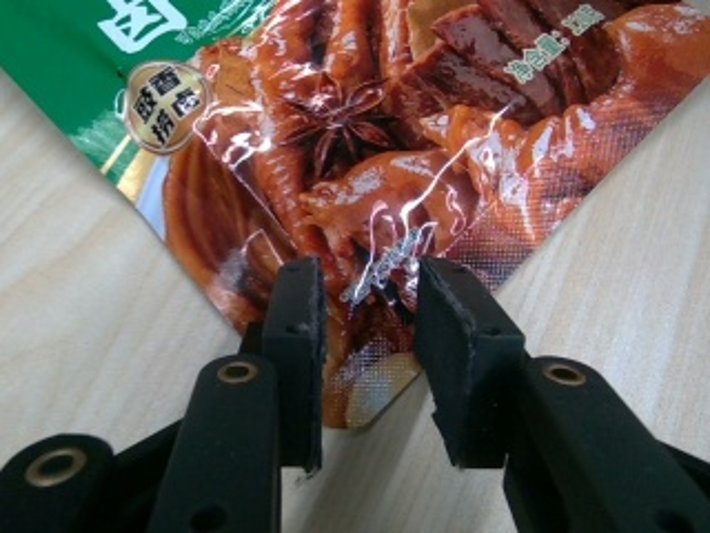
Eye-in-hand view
Operator: What's the length of the vector from the spot at pixel (105, 23) to the spot at pixel (447, 54) (centimetres)?
Robot: 10.4 cm
Operator: Is the spot at pixel (447, 54) more distant from the camera than 30 cm? Answer yes or no.
Robot: No
Operator: Is the gap between the camera and the spot at pixel (105, 23) smaller than 30 cm? Answer yes or no.
Robot: Yes
